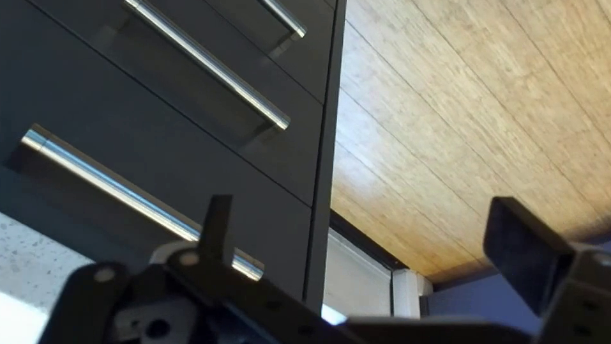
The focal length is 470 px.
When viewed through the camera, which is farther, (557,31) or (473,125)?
(473,125)

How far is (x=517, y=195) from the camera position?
4.397 ft

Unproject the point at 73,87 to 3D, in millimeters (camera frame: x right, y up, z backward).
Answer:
(-161, 58, -311)

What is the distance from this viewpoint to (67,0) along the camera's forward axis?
1.102 ft

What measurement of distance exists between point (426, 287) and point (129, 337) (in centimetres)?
174.1

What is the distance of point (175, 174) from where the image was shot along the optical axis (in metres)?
0.348

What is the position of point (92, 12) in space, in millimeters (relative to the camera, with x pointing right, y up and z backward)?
(-165, 123, -348)

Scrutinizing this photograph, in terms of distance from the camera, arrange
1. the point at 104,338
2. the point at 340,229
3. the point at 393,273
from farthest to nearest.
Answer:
the point at 393,273, the point at 340,229, the point at 104,338

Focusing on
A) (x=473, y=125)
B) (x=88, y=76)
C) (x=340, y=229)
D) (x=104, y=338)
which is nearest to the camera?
(x=104, y=338)

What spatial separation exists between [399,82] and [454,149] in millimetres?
255

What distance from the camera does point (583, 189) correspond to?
130.0 cm

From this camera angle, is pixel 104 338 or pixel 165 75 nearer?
pixel 104 338

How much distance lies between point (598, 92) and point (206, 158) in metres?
1.035

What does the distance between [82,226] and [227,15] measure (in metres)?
0.293

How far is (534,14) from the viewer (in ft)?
3.227

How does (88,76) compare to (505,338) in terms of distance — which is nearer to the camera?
(505,338)

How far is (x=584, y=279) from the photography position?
0.352ft

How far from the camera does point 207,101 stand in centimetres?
40.5

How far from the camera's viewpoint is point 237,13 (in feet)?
1.637

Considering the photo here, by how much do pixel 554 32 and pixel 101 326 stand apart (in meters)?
1.120

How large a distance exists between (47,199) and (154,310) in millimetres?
194

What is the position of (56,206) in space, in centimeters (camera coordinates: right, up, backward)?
(-14.7, -2.1, -26.7)

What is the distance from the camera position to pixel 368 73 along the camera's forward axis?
1108mm
